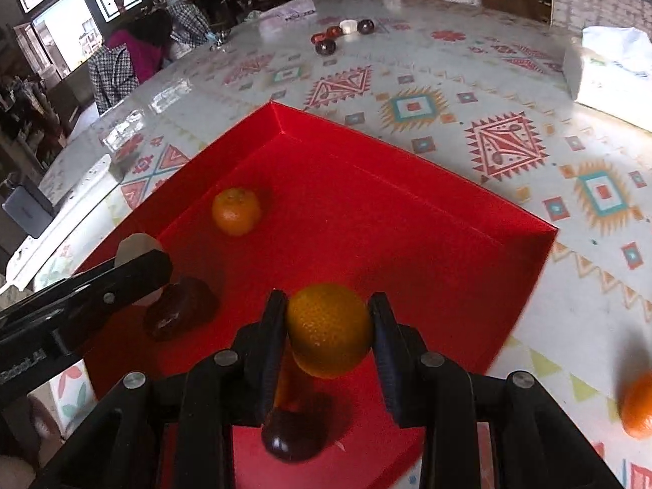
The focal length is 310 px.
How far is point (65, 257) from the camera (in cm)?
25.1
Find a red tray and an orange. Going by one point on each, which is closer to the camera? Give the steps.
Red tray: at (358, 212), depth ≈ 19.6 cm
Orange: at (330, 330), depth ≈ 9.6 cm
Compare the depths: 9.6 < 19.6
Closer: orange
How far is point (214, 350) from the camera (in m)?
0.157
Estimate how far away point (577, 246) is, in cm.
14.6
